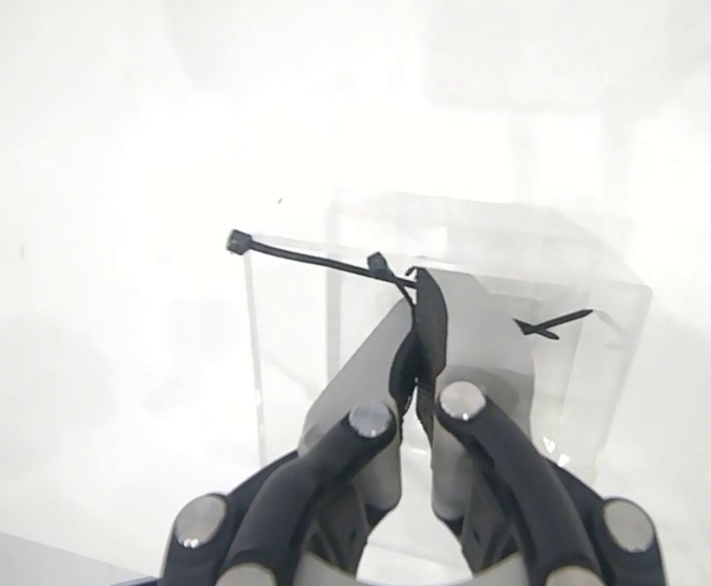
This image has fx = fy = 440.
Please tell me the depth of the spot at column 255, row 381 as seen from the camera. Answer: about 18.6 cm
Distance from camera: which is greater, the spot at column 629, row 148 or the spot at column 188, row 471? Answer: the spot at column 188, row 471
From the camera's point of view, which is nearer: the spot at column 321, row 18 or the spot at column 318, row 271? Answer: the spot at column 321, row 18
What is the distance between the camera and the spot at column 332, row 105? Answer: about 13.1 cm
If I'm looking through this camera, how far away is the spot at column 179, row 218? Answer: about 17.0 cm
